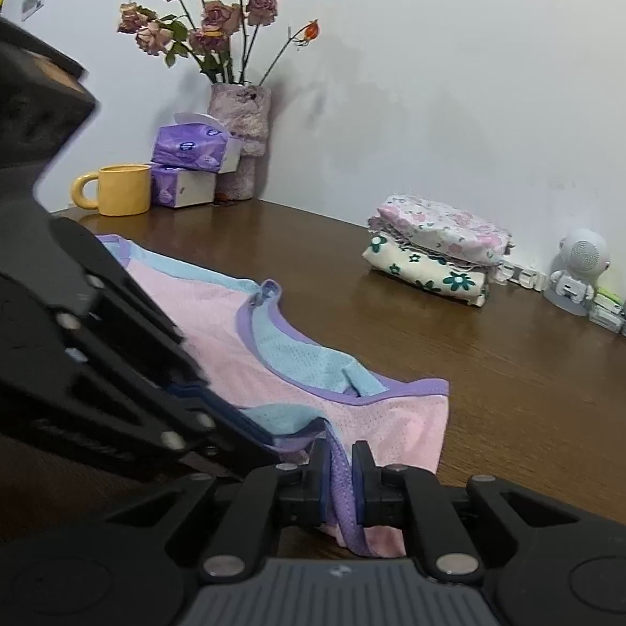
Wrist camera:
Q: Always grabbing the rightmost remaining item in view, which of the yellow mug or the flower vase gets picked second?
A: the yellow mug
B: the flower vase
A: A
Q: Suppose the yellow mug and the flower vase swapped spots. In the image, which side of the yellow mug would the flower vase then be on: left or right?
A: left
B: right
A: A
